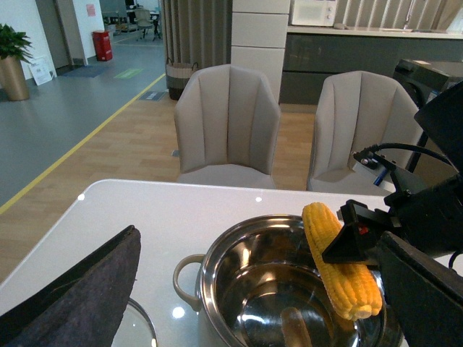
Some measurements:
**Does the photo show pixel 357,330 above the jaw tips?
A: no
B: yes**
A

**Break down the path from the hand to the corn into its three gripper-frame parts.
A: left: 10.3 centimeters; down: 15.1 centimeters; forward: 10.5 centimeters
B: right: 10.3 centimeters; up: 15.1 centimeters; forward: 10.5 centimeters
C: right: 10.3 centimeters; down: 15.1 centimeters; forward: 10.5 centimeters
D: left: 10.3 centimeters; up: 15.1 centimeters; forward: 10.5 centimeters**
C

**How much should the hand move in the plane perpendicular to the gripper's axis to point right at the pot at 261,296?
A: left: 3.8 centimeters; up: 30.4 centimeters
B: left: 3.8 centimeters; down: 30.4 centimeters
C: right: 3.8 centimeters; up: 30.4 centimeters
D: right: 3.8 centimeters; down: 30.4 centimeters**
D

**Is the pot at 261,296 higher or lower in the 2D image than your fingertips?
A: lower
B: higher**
A

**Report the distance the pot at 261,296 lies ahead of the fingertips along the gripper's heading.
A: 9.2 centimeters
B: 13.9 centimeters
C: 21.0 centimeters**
C

